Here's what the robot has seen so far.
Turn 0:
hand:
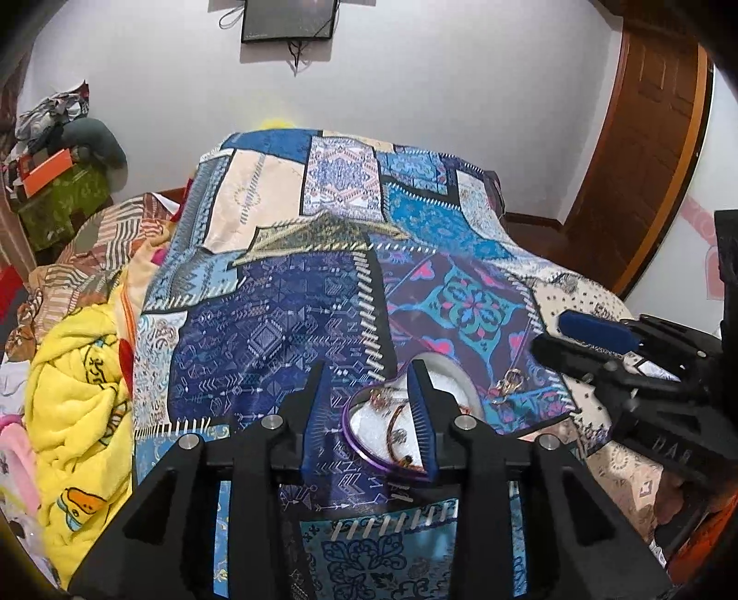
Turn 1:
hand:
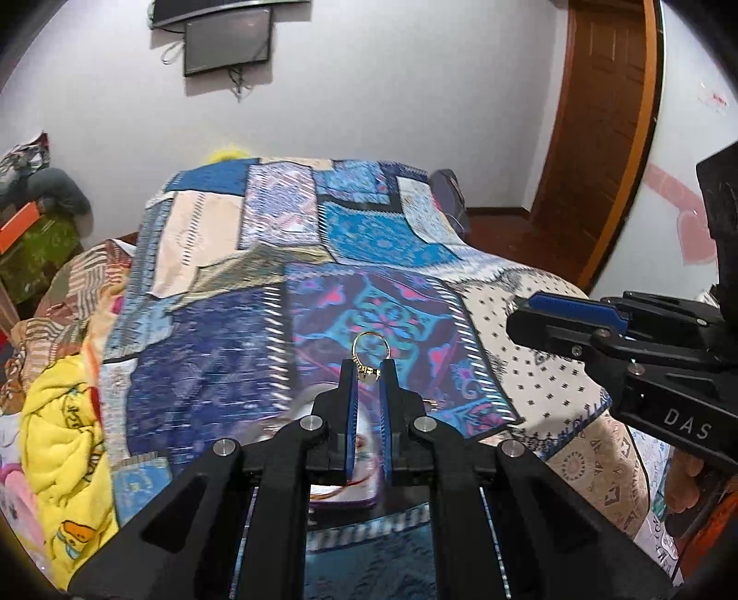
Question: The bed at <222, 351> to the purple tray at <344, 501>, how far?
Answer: approx. 7.0 inches

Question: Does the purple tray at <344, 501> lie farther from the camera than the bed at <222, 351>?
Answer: no

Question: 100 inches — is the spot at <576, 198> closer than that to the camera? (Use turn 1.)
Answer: yes

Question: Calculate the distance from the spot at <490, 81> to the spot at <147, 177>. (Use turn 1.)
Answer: approx. 78.8 inches

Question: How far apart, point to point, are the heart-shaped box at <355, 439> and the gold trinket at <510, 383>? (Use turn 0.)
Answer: approx. 6.6 inches

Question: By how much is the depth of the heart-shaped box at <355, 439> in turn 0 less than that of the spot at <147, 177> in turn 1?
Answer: 32.9 inches

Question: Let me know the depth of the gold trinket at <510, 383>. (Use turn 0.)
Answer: approx. 9.6 inches

